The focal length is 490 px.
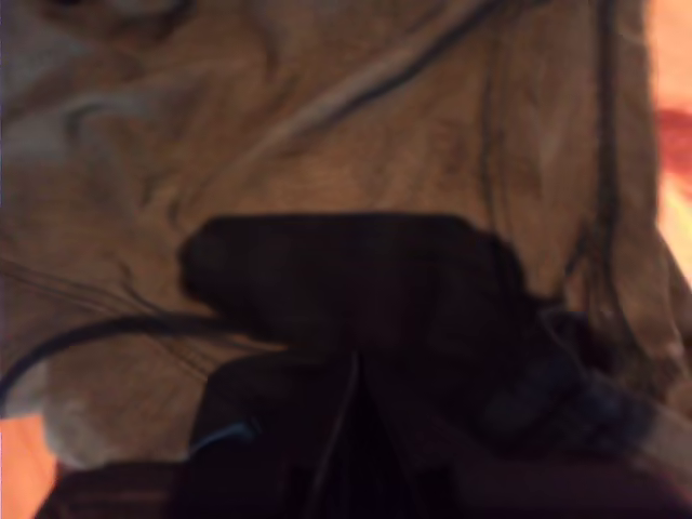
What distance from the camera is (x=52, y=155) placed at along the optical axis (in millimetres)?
151

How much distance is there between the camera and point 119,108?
15.3cm

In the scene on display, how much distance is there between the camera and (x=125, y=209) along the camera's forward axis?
149mm

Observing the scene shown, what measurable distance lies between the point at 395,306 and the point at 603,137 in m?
0.073

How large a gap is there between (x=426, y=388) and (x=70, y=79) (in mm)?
142

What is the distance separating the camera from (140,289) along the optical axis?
142mm

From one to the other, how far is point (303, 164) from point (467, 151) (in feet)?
0.156

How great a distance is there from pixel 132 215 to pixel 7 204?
38 millimetres

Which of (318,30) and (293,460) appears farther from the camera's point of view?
(318,30)

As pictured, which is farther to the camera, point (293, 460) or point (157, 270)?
point (157, 270)

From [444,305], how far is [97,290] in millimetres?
99

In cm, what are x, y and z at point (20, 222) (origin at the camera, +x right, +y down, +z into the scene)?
(-9.9, -1.1, 14.8)

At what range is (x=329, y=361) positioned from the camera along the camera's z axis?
131 mm

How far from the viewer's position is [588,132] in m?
0.136

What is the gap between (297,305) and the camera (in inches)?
5.32

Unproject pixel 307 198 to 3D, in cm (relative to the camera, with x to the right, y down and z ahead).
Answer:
(-1.3, -1.8, 14.3)

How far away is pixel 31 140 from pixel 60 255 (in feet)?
0.123

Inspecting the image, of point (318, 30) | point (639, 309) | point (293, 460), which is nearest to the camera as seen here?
point (293, 460)

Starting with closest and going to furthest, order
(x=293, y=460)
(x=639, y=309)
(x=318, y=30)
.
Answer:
(x=293, y=460) < (x=639, y=309) < (x=318, y=30)

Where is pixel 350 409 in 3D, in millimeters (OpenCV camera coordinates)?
(0, 33, 108)

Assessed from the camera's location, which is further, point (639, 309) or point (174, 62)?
point (174, 62)

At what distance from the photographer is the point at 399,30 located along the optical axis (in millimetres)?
148

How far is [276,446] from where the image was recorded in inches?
3.27
